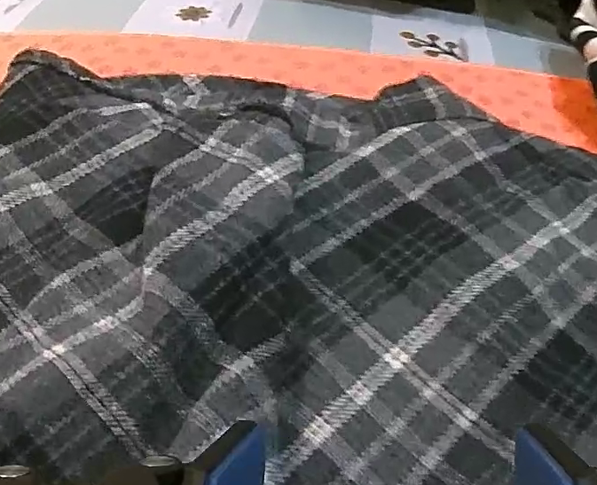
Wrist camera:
depth reading for the spot at pixel x=148, y=408 (cm) = 22.1
depth reading for the spot at pixel x=248, y=245 (cm) = 27.0
camera-nearest of the spot at pixel x=407, y=472 and the spot at pixel x=133, y=159 = spot at pixel x=407, y=472
the spot at pixel x=341, y=232 distance from lens (cm) = 31.8
depth at the spot at pixel x=162, y=384 (cm) = 22.7
